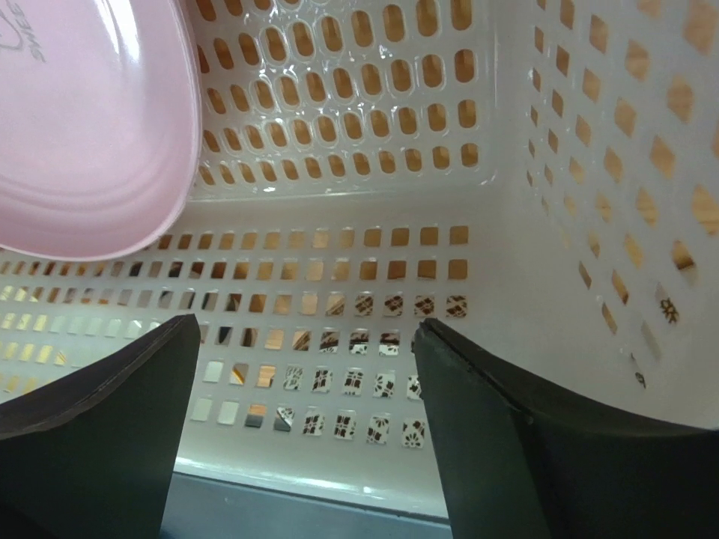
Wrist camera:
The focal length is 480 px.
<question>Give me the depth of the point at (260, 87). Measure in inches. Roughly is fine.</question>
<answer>6 in</answer>
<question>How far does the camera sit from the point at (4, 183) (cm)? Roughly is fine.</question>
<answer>22 cm</answer>
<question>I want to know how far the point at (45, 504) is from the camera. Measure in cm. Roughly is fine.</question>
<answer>6 cm</answer>
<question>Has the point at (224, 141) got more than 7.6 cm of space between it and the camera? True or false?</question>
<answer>true</answer>
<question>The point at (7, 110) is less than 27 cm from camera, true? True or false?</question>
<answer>true</answer>
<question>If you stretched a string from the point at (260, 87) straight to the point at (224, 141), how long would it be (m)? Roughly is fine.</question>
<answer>0.03 m</answer>
